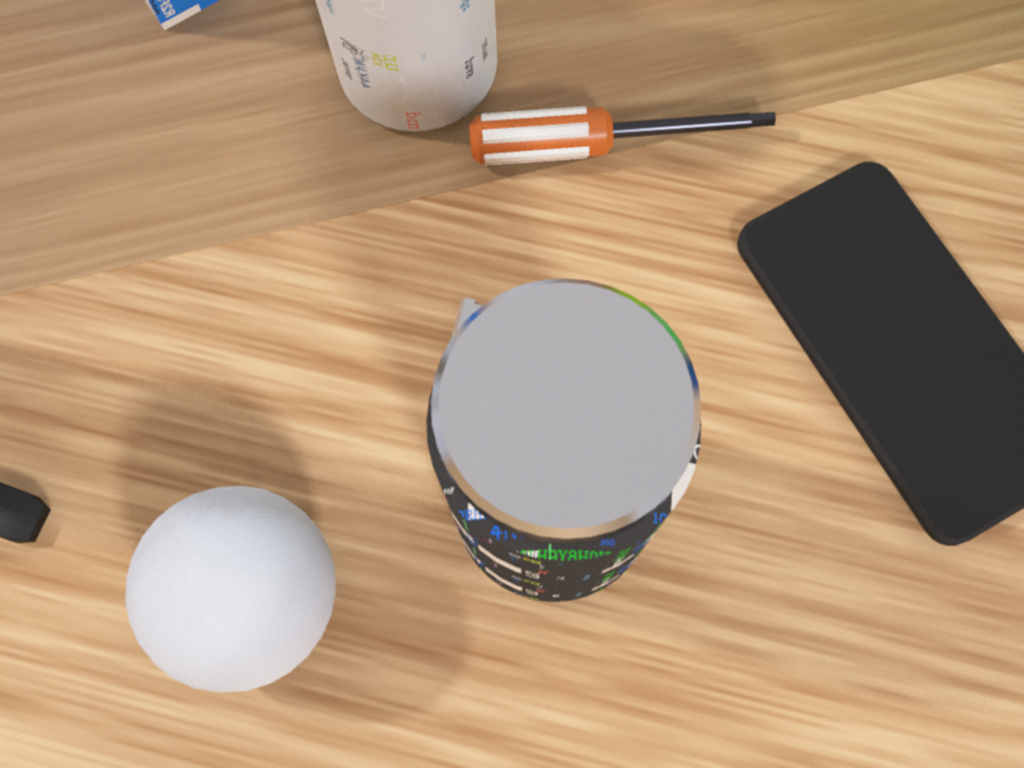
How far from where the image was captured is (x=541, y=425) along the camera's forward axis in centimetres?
25.3

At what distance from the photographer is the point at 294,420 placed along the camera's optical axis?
1.314ft

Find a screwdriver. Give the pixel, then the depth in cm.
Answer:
(581, 132), 41.2 cm

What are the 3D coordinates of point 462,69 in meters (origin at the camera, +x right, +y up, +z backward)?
(-0.019, 0.119, -0.400)

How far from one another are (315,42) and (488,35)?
0.088 metres

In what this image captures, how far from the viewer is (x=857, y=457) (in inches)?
15.48

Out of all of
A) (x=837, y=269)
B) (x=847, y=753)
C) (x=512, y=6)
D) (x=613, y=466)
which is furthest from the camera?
(x=512, y=6)

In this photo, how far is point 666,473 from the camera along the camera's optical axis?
0.817 ft

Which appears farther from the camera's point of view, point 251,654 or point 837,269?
point 837,269

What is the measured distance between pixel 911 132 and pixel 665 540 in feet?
0.648

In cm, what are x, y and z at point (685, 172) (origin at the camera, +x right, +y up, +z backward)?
(7.0, 8.5, -42.8)

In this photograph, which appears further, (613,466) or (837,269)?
(837,269)

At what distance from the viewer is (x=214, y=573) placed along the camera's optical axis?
1.043 ft

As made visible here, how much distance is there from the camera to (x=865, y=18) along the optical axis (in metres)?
0.447

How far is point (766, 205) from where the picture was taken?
0.423m

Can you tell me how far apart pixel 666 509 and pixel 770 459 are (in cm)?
14.0

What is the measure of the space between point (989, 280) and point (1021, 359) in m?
0.036

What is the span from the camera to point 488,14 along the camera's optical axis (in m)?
0.392

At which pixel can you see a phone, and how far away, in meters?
(900, 345), 0.397 meters
